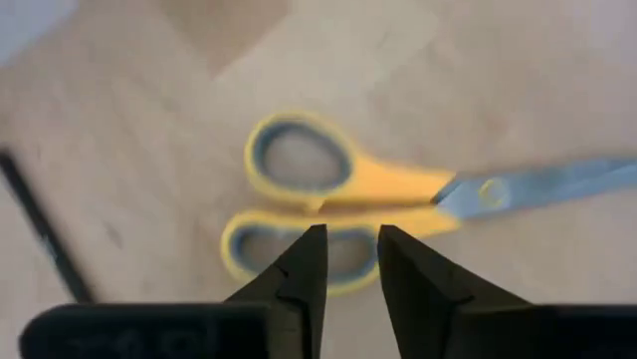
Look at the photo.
From where this photo was taken, how far away is point (x=285, y=181) in millimeters?
Answer: The depth is 157 mm.
What's the depth to point (x=493, y=214) in millimeters?
Answer: The camera is 153 mm from point (x=493, y=214).
Length of the straight line joining point (x=23, y=148) and point (x=74, y=69) in millimeters?
Answer: approx 48 mm
Please give distance of point (x=597, y=16) from point (x=285, y=181). Report lengths in millimeters.
Answer: It's about 170 mm.
Point (x=23, y=148) is less than 100 mm from camera, true? Return a boolean.
Answer: false
Could you estimate how far point (x=65, y=227) is from the camera in millimeters?
Answer: The camera is 161 mm from point (x=65, y=227).
What depth does the camera see point (x=447, y=95) at in millimeters?
Answer: It's about 155 mm away.
How far off is point (x=597, y=16) from whoever took this picture in millimeters?
Answer: Roughly 154 mm from the viewpoint.
